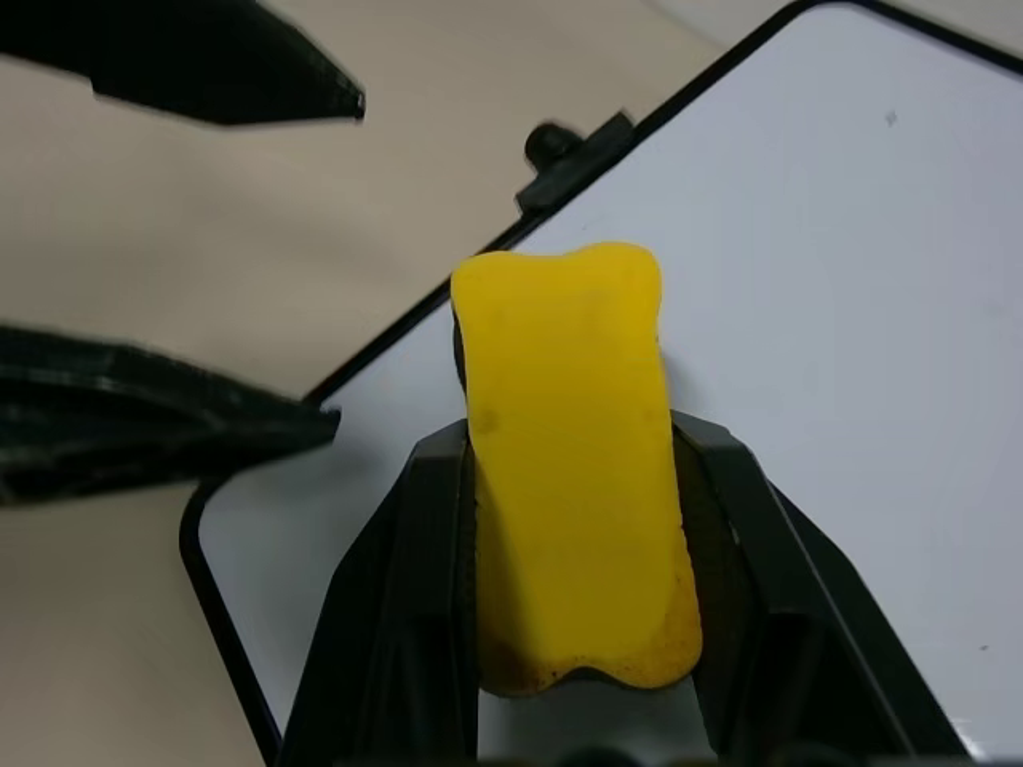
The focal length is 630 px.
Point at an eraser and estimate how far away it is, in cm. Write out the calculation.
Position in the image: (574, 481)
Opposite edges: (561, 256), (592, 668)
Apparent span = sqrt((592 - 561)^2 + (668 - 256)^2) = 413 px
Physical span: about 6.1 cm
Distance from the camera = focal length * physical span / apparent span = 630 * 6.1 / 413 = 9.3 cm
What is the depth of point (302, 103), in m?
0.110
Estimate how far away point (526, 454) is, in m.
0.089
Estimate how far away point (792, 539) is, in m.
0.068
